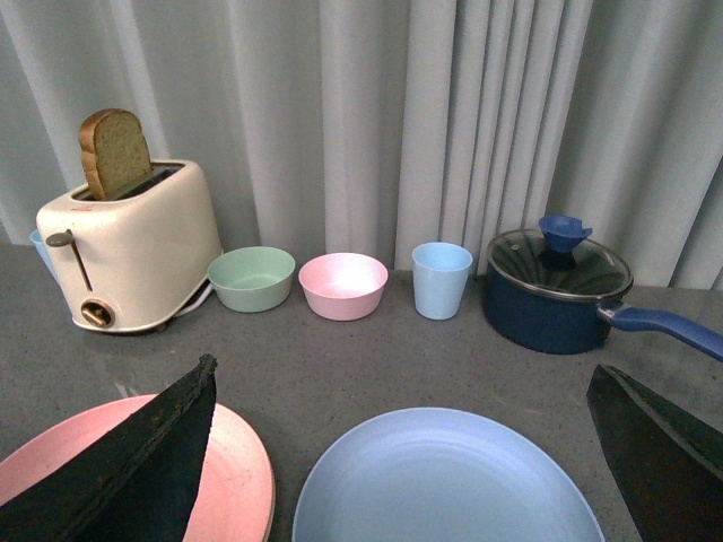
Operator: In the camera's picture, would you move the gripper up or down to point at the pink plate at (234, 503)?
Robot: Nudge it down.
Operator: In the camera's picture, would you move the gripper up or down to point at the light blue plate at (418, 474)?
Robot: Nudge it down.
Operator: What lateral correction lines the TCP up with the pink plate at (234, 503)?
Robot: 109 millimetres to the left, roughly.
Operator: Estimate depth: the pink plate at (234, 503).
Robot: 353 millimetres or so.
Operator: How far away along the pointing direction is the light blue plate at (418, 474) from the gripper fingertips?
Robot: Roughly 174 millimetres.
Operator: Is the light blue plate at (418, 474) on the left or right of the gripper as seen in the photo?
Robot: I'm going with right.
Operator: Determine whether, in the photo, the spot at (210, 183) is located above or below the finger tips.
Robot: The spot at (210, 183) appears above the finger tips in the photo.
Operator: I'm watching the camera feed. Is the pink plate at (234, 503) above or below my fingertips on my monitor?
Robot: In the picture, the pink plate at (234, 503) is below the fingertips.
